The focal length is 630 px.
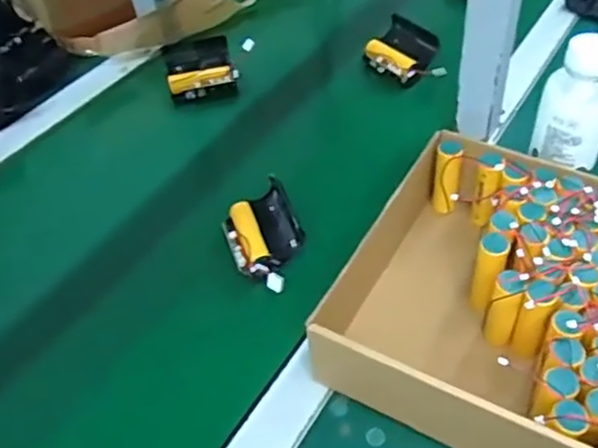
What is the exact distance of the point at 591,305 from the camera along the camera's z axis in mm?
411

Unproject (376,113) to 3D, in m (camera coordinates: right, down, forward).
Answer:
(0.094, -0.133, 0.749)

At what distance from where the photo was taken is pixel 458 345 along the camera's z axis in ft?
1.58

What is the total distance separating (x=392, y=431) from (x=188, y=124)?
18.16 inches

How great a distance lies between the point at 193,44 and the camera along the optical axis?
76.8 cm

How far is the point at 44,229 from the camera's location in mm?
828

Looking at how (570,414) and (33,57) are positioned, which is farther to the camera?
(33,57)

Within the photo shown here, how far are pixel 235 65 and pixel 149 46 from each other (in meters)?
0.14

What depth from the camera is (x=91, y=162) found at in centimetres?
86.0

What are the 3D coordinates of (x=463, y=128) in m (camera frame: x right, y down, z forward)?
(0.170, -0.099, 0.635)

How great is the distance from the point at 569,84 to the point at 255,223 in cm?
30.3

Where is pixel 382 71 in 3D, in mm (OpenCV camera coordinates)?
(101, -181, 740)

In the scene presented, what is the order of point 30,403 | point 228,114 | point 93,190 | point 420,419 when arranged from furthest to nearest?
point 93,190
point 228,114
point 30,403
point 420,419

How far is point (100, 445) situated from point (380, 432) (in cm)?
40.1

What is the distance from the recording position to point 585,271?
434 millimetres

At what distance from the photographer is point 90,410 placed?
71.9cm

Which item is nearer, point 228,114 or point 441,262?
point 441,262

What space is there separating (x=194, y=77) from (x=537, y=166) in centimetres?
40.8

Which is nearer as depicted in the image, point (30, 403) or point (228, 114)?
point (30, 403)

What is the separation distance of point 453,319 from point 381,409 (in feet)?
0.35

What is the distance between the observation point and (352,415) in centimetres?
45.6

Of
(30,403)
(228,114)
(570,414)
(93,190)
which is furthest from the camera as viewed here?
(93,190)

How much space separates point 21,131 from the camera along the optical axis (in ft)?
2.44
